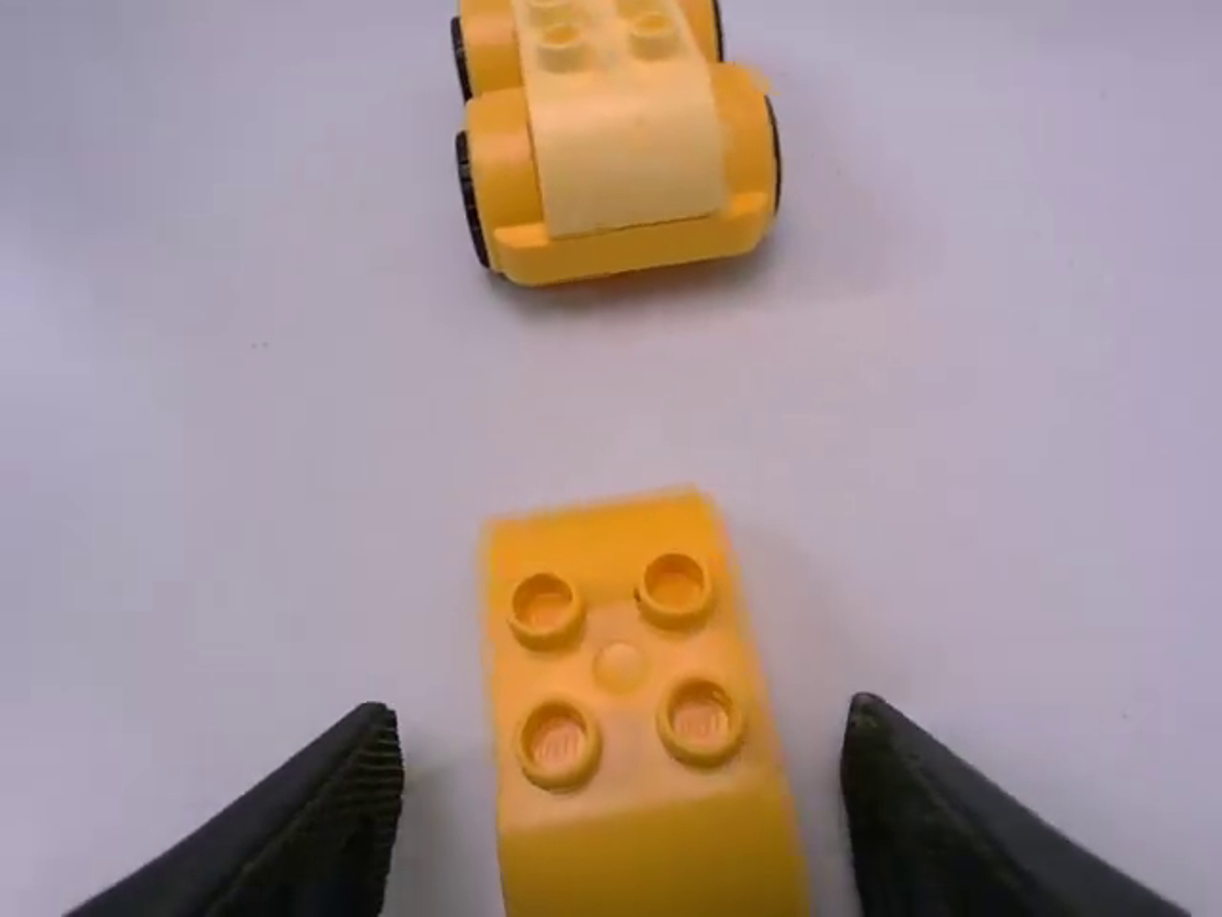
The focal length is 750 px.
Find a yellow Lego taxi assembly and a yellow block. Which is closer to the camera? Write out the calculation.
Yellow Lego taxi assembly: at (617, 151), depth ≈ 12.7 cm
Yellow block: at (642, 791), depth ≈ 7.9 cm
Comparison: 7.9 < 12.7
Answer: yellow block
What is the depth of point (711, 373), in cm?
14.1
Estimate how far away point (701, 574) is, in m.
0.090
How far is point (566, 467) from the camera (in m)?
0.131
